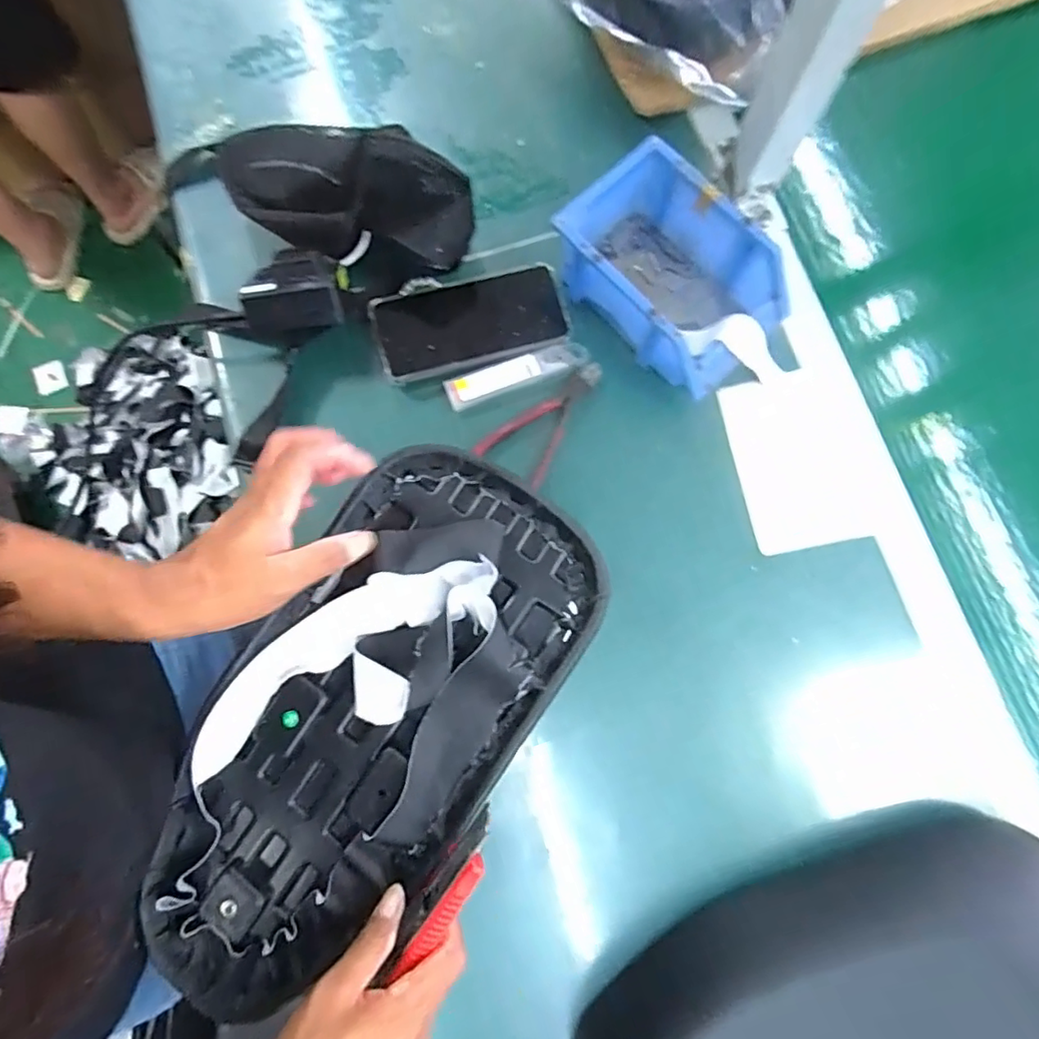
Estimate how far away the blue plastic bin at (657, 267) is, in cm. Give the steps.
Edges: (582, 191), (780, 372)
Actual size ≈ 22.4 cm
Apparent size = √((780 - 582)² + (372 - 191)²) = 268 px
Focal length ≈ 580 px
Depth = focal length · actual size / apparent size = 580 · 22.4 / 268 = 48.5 cm
